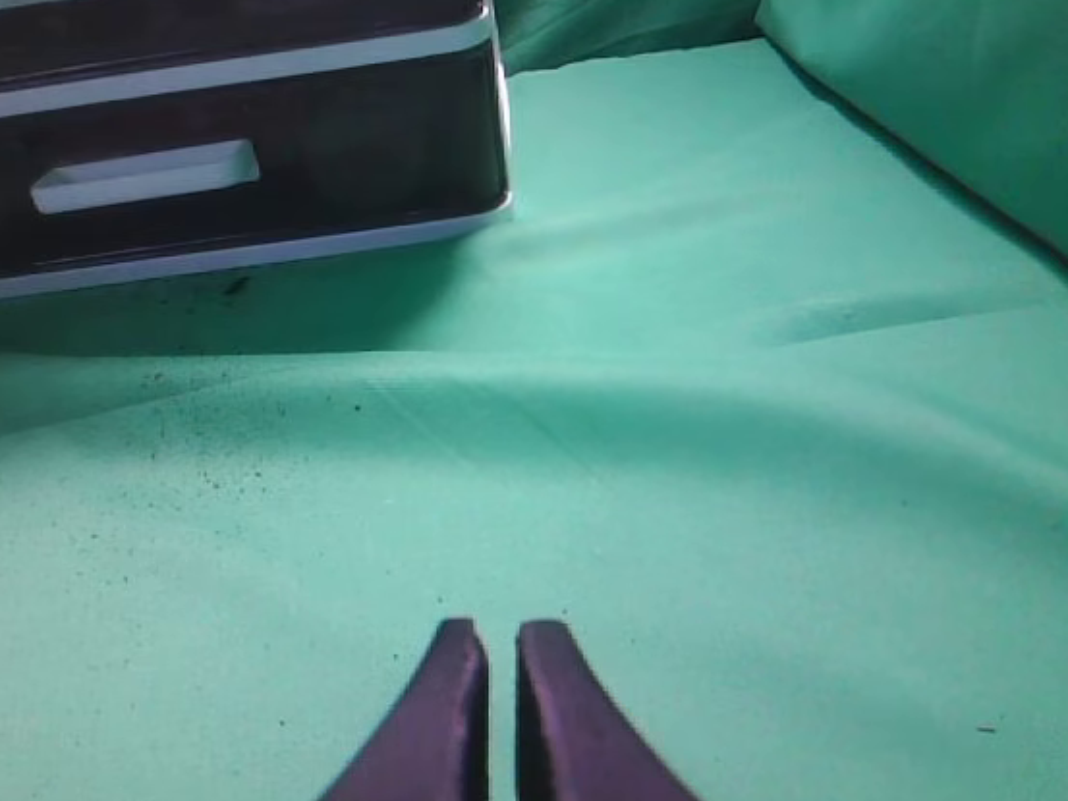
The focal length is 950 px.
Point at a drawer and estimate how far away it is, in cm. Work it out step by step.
Location: (221, 172)
Edge pixels: (179, 94), (206, 268)
Size in the image = √((206 − 179)² + (268 − 94)²) = 176 px
Real size ≈ 8.6 cm
Depth = focal length × real size / size in the image = 950 × 8.6 / 176 = 46.4 cm
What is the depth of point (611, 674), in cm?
26.8
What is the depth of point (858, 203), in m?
0.452
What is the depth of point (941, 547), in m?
0.284
